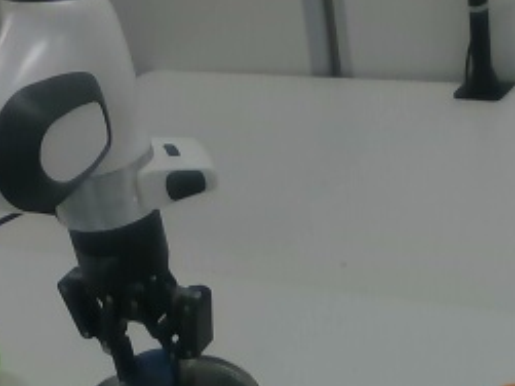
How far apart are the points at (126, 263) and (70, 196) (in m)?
0.073
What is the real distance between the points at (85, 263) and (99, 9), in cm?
20.7
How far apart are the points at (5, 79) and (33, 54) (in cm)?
2.9
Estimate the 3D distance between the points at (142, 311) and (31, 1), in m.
0.268
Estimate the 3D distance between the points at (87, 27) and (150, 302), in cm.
24.0
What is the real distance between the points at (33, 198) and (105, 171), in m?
0.092
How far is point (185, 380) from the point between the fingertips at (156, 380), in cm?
4.0
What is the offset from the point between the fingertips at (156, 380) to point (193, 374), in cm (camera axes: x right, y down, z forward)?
3.4, -0.6, -2.3
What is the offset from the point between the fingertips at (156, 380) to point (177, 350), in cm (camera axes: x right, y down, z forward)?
2.3, -2.7, -5.2
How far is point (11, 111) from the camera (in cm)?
82.7
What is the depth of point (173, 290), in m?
1.016
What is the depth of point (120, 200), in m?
0.949
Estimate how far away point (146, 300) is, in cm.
102.5
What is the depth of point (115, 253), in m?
0.978
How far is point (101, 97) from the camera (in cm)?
90.0
